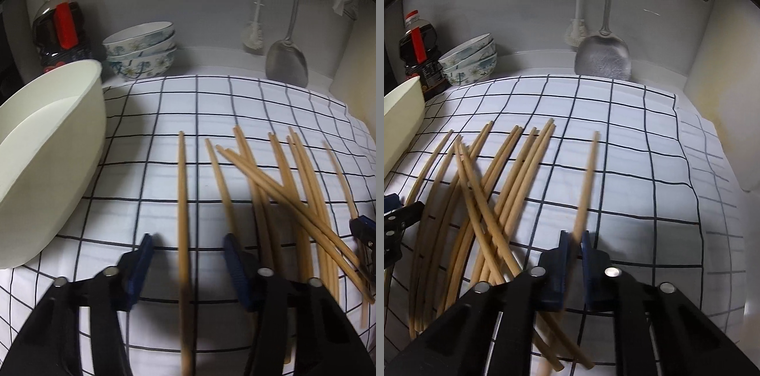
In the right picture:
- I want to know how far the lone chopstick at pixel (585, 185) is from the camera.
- 15.3 centimeters
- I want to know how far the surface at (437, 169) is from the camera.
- 16.3 centimeters
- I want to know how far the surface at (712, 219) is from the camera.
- 13.5 centimeters
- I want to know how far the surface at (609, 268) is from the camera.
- 7.7 centimeters
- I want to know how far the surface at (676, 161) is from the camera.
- 17.0 centimeters
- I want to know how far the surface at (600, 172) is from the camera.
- 16.1 centimeters
